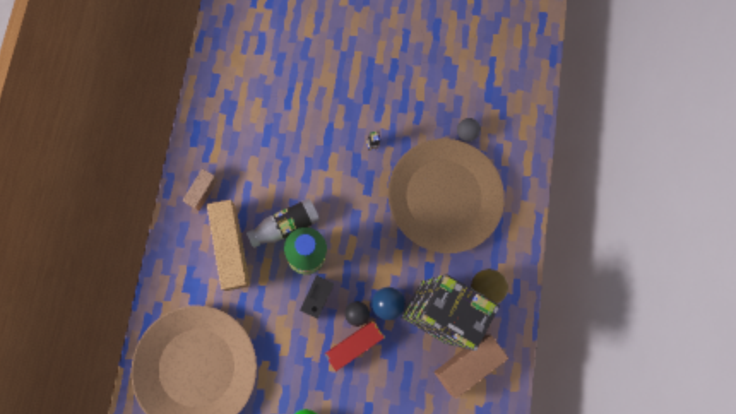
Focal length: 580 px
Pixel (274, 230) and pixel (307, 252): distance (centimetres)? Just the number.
15.6
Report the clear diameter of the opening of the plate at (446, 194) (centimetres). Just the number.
20.8
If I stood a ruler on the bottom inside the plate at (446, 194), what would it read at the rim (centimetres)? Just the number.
1.6
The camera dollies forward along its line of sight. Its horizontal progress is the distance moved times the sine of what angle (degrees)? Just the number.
12
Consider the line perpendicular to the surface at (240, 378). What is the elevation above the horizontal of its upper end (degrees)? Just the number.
60
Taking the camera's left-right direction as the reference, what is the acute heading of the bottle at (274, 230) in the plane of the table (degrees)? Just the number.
27
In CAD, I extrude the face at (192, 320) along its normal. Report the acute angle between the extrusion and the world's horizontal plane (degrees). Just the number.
59
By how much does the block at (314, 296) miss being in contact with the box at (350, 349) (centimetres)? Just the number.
5.5
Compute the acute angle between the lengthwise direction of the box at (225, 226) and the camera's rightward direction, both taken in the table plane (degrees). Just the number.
78
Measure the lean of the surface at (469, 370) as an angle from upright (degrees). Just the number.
90
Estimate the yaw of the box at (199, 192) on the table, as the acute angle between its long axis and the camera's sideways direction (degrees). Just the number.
62
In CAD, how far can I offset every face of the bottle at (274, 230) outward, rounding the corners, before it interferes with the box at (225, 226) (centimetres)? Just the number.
1.2
